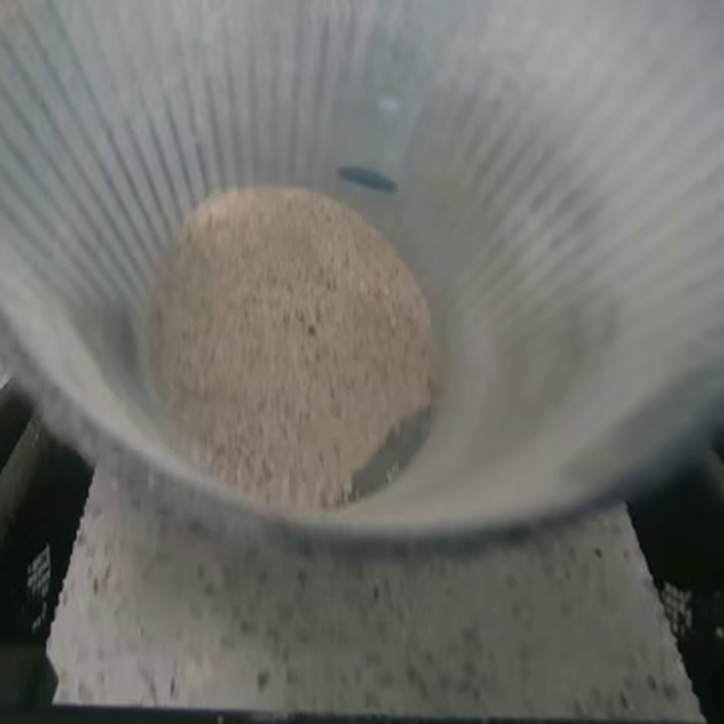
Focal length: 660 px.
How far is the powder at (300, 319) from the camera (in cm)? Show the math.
Actual size: about 7.7 cm
Endpoints: (187, 449), (377, 231)
Apparent size = sqrt((377 - 187)^2 + (449 - 231)^2) = 289 px
Distance from the camera = focal length * actual size / apparent size = 660 * 7.7 / 289 = 17.6 cm
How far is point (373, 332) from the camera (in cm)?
17.0
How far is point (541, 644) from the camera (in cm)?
15.1
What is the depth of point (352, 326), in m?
0.17
